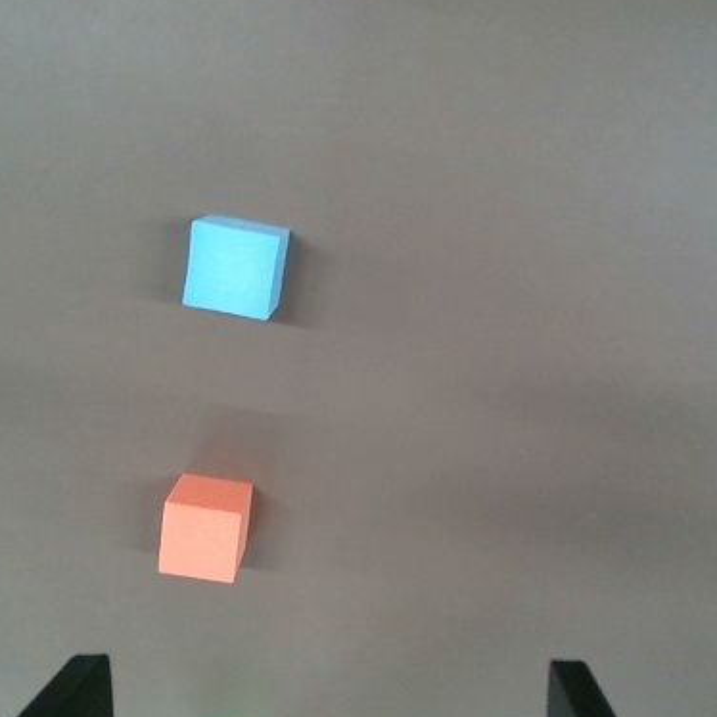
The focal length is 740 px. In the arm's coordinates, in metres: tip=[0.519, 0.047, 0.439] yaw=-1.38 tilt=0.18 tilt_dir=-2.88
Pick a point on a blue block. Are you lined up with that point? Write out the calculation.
Blue block: at (238, 257)
Going straight down, the gripper lands at: (358, 316)
Gap right in the picture ≈ -0.080 m
Gap up in the picture ≈ 0.054 m
Picture right, in the arm's axes = (cos(yaw), sin(yaw)) = (cos(-1.38), sin(-1.38)) = (0.190, -0.982)
Picture up, in the arm's axes = (-sin(yaw), cos(yaw)) = (0.982, 0.190)
Move = gap right · picture right + gap up · picture up = -0.080 · (0.190, -0.982) + 0.054 · (0.982, 0.190) = (0.038, 0.089) m
New position = tip + move = (0.519, 0.047) + (0.038, 0.089) = (0.557, 0.136) m
Length of the move = √(0.038² + 0.089²) = 0.097 m
Lined up (within 0.02 m)? 0.097 ≥ 0.02, so no
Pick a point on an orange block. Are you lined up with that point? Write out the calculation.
Orange block: at (204, 526)
Going straight down, the gripper lands at: (358, 316)
Gap right in the picture ≈ -0.123 m
Gap up in the picture ≈ -0.151 m
Picture right, in the arm's axes = (cos(yaw), sin(yaw)) = (cos(-1.38), sin(-1.38)) = (0.190, -0.982)
Picture up, in the arm's axes = (-sin(yaw), cos(yaw)) = (0.982, 0.190)
Move = gap right · picture right + gap up · picture up = -0.123 · (0.190, -0.982) + (-0.151) · (0.982, 0.190) = (-0.172, 0.092) m
New position = tip + move = (0.519, 0.047) + (-0.172, 0.092) = (0.347, 0.139) m
Length of the move = √((-0.172)² + 0.092²) = 0.195 m
Lined up (within 0.02 m)? 0.195 ≥ 0.02, so no
